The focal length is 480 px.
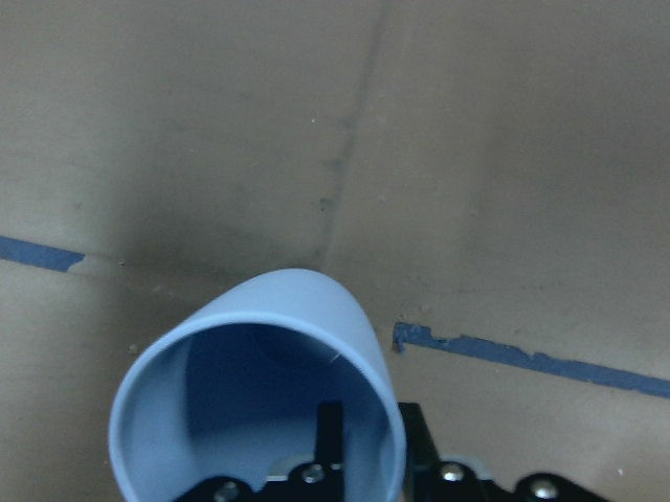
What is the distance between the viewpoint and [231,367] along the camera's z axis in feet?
0.678

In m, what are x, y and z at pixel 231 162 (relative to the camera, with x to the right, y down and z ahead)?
(-0.049, -0.040, 0.219)

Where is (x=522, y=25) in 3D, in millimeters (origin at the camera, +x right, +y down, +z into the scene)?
(85, -105, 225)

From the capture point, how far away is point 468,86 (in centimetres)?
22.6

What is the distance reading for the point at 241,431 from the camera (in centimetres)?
18.4

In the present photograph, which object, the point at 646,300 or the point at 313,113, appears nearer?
the point at 313,113

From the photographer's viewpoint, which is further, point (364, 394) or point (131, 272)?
point (131, 272)

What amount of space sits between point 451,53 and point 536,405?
182 mm

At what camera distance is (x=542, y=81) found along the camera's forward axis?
0.753 ft

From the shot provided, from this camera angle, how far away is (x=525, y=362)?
249 mm

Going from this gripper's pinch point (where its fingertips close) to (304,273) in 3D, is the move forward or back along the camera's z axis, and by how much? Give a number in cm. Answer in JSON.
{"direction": "forward", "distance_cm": 5.2}

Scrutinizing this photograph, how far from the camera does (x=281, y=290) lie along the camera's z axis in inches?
6.63

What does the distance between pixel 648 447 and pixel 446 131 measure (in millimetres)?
206

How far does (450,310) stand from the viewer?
0.241 m

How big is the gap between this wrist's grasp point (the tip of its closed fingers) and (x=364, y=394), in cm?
2.8

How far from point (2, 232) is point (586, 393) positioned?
295 millimetres

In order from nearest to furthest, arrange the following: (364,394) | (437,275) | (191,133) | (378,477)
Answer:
(378,477)
(364,394)
(191,133)
(437,275)

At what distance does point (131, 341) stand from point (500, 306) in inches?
7.06

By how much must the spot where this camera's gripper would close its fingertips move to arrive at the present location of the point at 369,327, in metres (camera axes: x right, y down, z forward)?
(0.001, -0.026, 0.044)

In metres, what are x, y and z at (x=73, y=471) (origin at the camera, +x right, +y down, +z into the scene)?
(-0.127, 0.106, 0.231)

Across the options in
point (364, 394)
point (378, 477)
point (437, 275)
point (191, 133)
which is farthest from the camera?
point (437, 275)

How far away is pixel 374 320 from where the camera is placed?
0.774 feet

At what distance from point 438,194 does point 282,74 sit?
0.297 feet

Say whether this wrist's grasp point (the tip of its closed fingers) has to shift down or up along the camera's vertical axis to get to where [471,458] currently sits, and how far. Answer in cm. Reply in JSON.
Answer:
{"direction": "down", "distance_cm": 5.1}

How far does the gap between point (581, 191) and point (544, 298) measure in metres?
0.056

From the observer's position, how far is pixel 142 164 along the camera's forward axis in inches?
8.48

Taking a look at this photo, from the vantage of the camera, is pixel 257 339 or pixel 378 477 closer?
pixel 378 477
